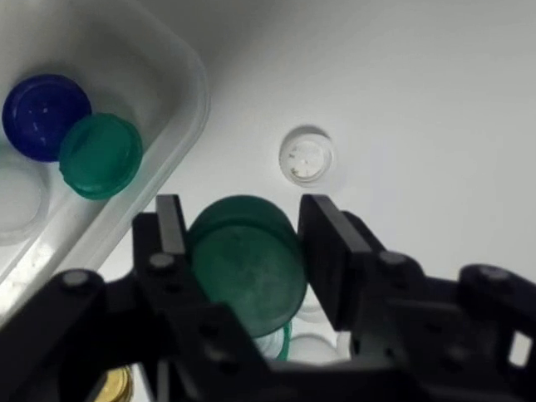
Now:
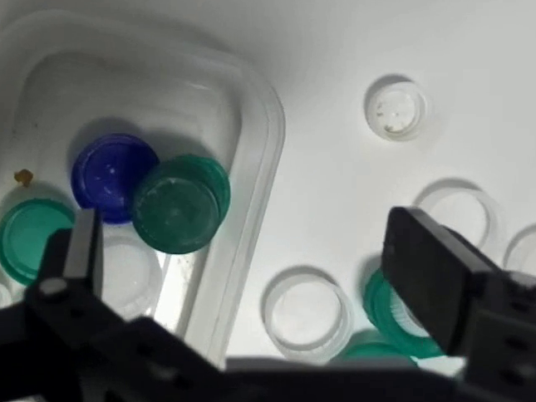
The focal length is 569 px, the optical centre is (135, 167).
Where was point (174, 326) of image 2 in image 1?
[39, 268]
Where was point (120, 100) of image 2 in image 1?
[75, 45]
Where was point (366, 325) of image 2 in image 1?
hidden
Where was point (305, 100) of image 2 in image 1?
[235, 115]
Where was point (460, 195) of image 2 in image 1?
hidden
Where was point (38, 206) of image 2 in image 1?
out of view
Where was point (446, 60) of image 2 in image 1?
[364, 132]
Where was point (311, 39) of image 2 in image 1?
[262, 65]
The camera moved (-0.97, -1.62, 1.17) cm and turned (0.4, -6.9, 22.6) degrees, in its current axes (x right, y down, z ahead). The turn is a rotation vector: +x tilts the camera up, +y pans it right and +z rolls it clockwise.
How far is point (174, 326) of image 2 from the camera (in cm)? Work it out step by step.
Match in image 1: (39, 268)
Lens distortion: small
With the camera's turn undone = (39, 268) rotated by (-0.4, 6.9, -22.6) degrees = (153, 287)
Parallax in y = 287 - 326 = -39 px
Pixels from centre = 287 - 167 = 120 px
Depth = (focal length × move down - pixels from centre × move ahead) / parallax = (569 × (-1.62) - 120 × 1.17) / (-39) = (-921.78 - 140.4) / (-39) = -1062.18 / (-39) = 27.2 cm
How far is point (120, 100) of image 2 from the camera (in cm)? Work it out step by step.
Match in image 1: (75, 45)
Lens distortion: small
With the camera's turn undone = (75, 45) rotated by (-0.4, 6.9, -22.6) degrees = (101, 69)
Parallax in y = 69 - 100 = -31 px
Pixels from centre = 69 - 167 = -98 px
Depth = (focal length × move down - pixels from centre × move ahead) / parallax = (569 × (-1.62) - (-98) × 1.17) / (-31) = (-921.78 - (-114.66)) / (-31) = -807.12 / (-31) = 26.0 cm
